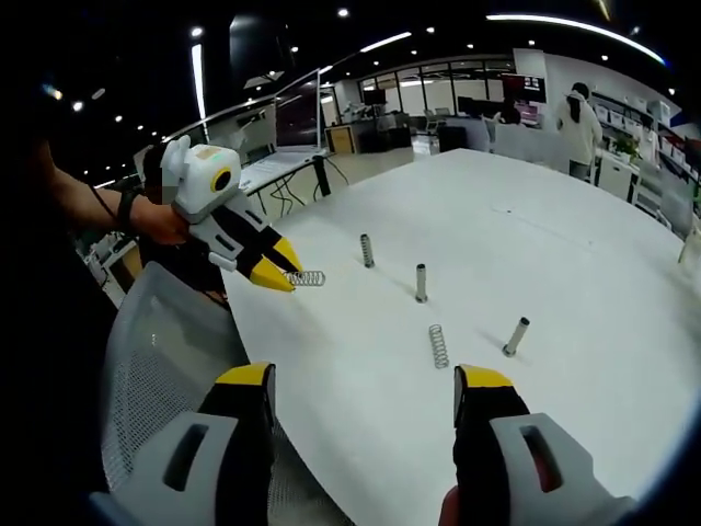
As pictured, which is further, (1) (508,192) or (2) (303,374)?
(1) (508,192)

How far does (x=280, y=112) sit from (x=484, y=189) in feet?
2.355

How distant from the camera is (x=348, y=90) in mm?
4915

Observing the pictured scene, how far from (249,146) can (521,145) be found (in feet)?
19.983

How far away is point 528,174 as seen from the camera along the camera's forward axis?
0.638 m

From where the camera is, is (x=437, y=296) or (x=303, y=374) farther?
(x=437, y=296)

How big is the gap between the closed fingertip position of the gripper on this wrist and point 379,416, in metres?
0.113

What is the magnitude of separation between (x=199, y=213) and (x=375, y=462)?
29.2 centimetres

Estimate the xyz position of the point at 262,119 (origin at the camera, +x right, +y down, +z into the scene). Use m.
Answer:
(-2.565, -3.910, 4.837)

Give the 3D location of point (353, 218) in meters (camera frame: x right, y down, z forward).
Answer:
(-0.015, -0.117, 0.540)

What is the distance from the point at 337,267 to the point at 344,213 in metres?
0.222

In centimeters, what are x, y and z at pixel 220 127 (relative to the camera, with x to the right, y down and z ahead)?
(-356.3, -360.4, 436.7)

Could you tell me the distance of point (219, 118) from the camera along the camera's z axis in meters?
4.221

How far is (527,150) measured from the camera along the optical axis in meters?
0.880

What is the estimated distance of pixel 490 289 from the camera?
29.4cm

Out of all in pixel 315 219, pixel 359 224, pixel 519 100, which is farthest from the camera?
pixel 519 100

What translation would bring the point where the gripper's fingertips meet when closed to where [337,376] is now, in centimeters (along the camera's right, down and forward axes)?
(-2.8, 6.1, 11.6)

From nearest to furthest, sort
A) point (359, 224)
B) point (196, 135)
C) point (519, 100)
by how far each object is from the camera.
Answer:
point (359, 224) < point (519, 100) < point (196, 135)

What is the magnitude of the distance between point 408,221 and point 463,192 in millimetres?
225

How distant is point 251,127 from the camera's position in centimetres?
479.0

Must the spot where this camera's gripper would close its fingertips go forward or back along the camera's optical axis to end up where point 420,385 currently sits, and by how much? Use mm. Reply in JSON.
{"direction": "forward", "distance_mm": 90}

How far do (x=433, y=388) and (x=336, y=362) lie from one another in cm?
11.5

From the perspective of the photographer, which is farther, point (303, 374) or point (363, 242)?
point (363, 242)

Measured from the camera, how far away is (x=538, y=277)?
0.939 feet

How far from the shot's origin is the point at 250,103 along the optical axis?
4430mm

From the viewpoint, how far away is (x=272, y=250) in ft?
0.784

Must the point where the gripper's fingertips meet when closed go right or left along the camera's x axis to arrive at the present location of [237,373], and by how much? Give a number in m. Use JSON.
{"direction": "left", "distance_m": 0.060}
